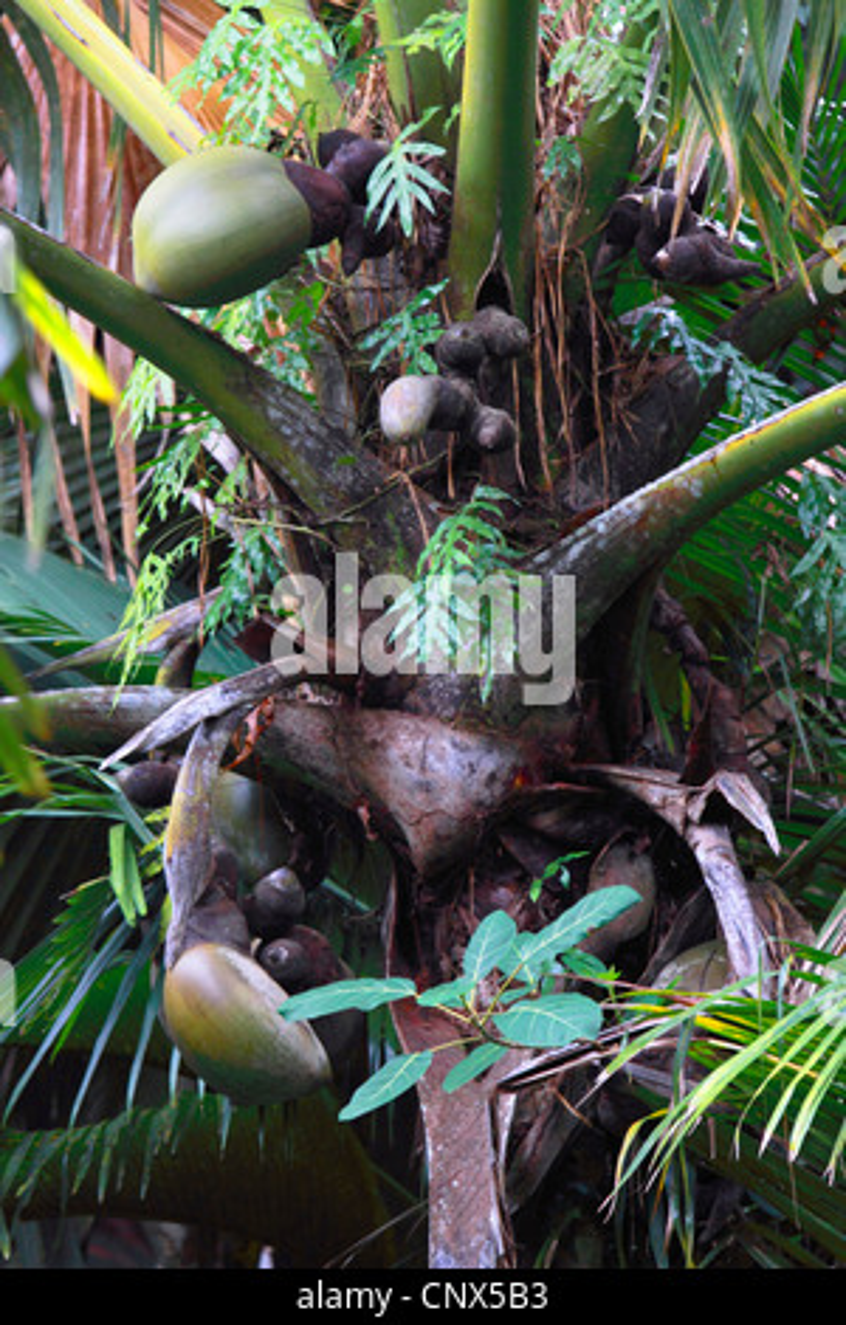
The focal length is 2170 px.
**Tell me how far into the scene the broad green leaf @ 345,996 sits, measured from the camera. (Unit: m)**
~3.9 metres

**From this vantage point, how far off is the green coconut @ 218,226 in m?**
~4.2 metres

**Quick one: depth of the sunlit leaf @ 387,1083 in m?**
~3.8 metres

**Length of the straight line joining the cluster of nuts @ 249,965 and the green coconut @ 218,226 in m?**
~1.4 metres

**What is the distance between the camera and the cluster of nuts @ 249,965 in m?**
~4.0 metres

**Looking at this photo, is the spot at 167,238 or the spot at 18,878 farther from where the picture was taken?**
the spot at 18,878

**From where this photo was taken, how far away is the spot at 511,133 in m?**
~4.5 metres

